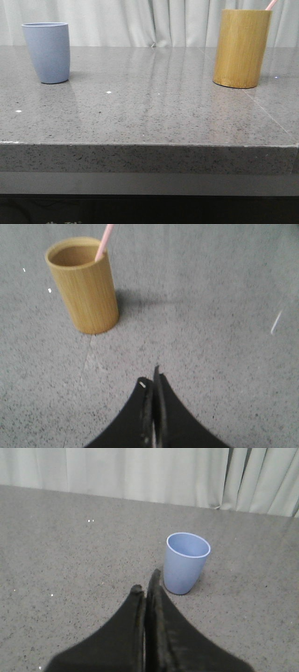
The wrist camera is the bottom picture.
(1) Okay, and how long is the blue cup seen at <186, 563>?
Solution: I make the blue cup seen at <186, 563> about 4.7 inches.
(2) To pick up the blue cup seen at <186, 563>, how wide is it across?
Solution: 2.7 inches
